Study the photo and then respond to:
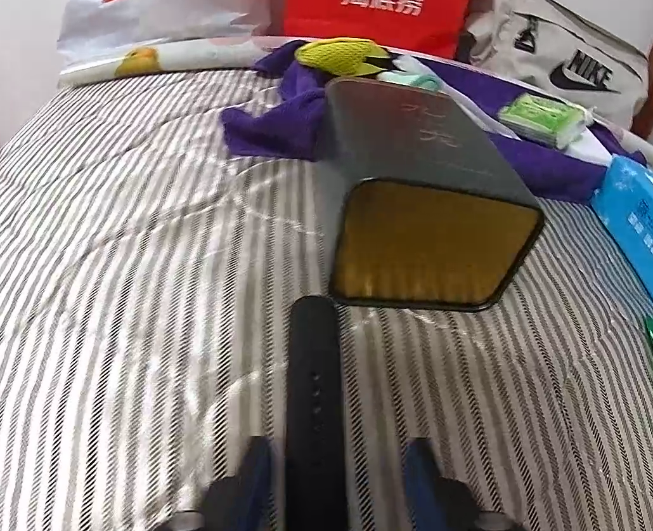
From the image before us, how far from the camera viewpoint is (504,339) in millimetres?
163

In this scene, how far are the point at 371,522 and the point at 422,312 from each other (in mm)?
92

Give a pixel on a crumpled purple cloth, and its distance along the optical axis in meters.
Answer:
(276,124), 0.224 meters

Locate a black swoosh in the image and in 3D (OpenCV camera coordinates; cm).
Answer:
[563,78], at (32.3, -28.6, 43.4)

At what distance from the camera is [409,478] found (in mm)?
94

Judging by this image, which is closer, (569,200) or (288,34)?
(569,200)

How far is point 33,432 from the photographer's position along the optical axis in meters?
0.105

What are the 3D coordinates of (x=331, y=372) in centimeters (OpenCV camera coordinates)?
(0.2, 3.8, 13.7)

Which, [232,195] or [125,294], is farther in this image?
[232,195]

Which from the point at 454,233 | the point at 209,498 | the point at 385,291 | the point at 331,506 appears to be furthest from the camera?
the point at 385,291

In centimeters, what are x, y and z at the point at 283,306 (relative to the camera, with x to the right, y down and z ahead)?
(-1.8, 1.7, 15.9)

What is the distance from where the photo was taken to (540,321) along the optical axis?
175 millimetres

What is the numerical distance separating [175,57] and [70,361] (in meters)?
0.354

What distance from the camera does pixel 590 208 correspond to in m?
0.281

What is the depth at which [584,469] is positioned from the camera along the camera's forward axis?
0.119m

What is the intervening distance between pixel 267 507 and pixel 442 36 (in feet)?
1.772

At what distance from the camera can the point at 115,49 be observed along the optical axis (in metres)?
0.345

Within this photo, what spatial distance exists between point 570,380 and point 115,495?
0.638ft

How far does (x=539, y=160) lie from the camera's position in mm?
247
